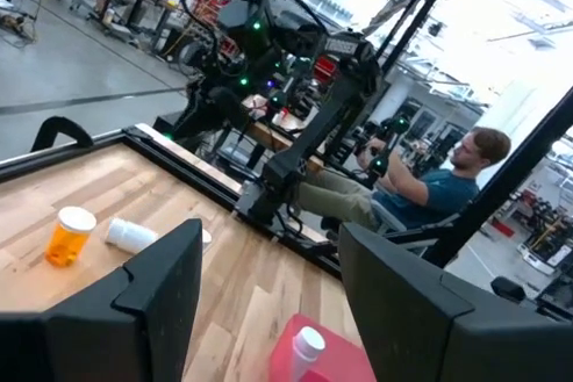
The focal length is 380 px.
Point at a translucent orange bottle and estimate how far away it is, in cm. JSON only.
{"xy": [78, 221], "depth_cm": 45.9}
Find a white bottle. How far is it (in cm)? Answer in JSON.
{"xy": [307, 346], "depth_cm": 48.1}
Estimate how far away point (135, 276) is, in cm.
7.0
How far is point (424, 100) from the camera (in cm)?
485.1
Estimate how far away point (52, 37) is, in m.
4.25
